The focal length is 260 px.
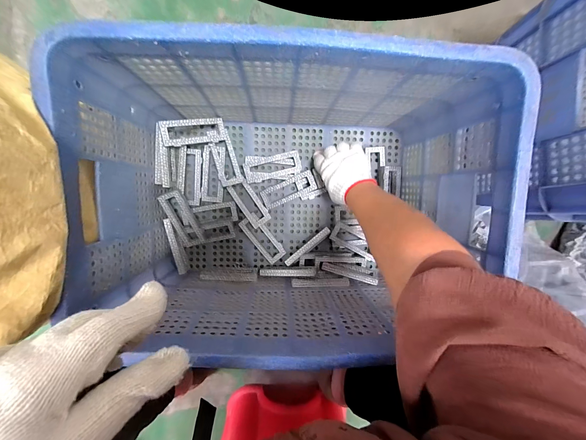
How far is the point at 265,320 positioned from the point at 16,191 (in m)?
0.297

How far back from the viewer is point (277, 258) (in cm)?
55.0

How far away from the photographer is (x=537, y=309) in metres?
0.178

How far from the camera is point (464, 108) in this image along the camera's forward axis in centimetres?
36.1

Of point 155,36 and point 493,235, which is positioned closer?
point 155,36

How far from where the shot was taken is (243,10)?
502 mm

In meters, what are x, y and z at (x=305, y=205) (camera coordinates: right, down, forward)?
(0.027, -0.032, 0.553)

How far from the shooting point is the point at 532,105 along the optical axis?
10.75 inches

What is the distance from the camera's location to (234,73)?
1.066 feet

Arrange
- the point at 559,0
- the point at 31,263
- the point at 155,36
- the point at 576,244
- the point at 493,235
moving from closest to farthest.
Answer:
1. the point at 31,263
2. the point at 155,36
3. the point at 493,235
4. the point at 559,0
5. the point at 576,244

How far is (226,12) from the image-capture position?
0.492m

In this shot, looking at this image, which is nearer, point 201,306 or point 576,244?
point 201,306

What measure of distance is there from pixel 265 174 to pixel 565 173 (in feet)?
1.507

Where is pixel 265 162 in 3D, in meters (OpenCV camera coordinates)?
(-0.056, -0.116, 0.513)

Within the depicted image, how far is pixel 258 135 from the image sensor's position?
528mm

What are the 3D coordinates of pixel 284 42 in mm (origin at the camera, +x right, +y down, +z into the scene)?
(-8, -179, 258)

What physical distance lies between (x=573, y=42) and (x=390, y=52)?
28.3cm

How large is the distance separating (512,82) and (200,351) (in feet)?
1.521

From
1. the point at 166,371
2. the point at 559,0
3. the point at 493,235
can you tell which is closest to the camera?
the point at 166,371

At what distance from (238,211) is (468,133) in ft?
1.352

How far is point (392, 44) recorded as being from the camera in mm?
261

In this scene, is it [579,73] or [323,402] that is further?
[323,402]

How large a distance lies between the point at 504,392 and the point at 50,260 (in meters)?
0.355
